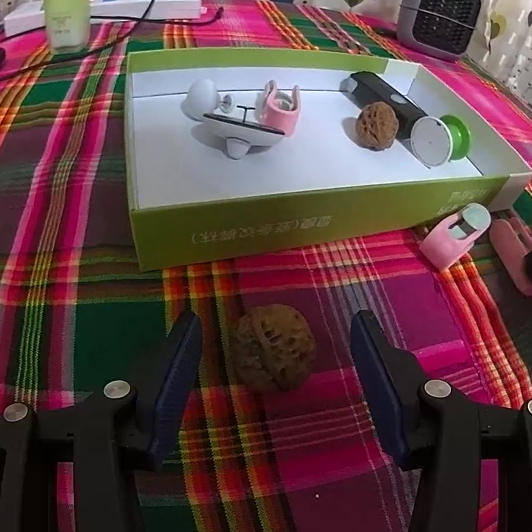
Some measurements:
Any idea how wide the brown walnut is? Tell me briefly. roughly 2.9 cm
What's the depth of the power strip in this frame? Answer in a sentence. It's about 34.9 cm away.
What distance separates the pink clip from the camera? Tell me briefly. 20.5 cm from the camera.
Which object has the greater depth, the white gadget or the brown walnut? Answer in a sentence. The white gadget is the more distant one.
How far are the pink clip at column 279, row 111 and the white gadget at column 218, row 123 from each other? Tell me briefly. Roughly 4.5 cm in a straight line.
